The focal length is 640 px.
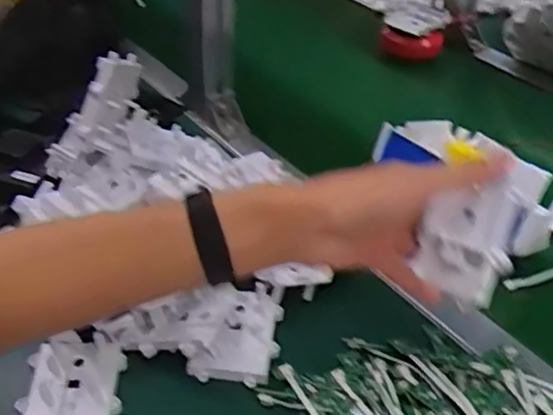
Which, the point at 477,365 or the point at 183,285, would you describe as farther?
the point at 477,365

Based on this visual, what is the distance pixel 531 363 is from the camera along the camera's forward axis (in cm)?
51.0

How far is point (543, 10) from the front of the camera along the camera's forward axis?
0.848 m

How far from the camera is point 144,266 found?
1.234ft

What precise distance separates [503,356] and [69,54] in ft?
2.354

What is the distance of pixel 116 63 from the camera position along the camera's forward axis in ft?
1.735

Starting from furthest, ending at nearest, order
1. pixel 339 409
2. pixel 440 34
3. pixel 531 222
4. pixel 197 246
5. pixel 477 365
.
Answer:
pixel 440 34 > pixel 531 222 > pixel 477 365 > pixel 339 409 > pixel 197 246

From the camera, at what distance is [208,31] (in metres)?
0.698

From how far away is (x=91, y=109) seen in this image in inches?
21.24

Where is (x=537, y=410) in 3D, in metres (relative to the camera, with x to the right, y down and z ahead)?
(0.179, 0.139, 0.449)

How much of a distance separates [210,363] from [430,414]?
0.162m

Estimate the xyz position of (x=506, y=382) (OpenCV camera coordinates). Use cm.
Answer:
(16.1, 12.3, 45.8)

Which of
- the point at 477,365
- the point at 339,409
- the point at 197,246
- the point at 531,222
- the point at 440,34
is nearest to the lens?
the point at 197,246

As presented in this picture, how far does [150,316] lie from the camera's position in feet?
1.636

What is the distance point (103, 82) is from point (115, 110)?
29 mm

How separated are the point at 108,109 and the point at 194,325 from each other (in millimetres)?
201

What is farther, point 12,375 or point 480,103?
point 480,103

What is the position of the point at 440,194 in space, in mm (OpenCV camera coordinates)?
(101, -8, 398)

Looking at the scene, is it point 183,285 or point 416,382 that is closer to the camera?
point 183,285

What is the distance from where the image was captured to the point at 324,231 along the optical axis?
379mm

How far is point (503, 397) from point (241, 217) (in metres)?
0.236

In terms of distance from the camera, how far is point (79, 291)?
376 millimetres

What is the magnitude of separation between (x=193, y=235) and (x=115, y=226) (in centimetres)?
4.7
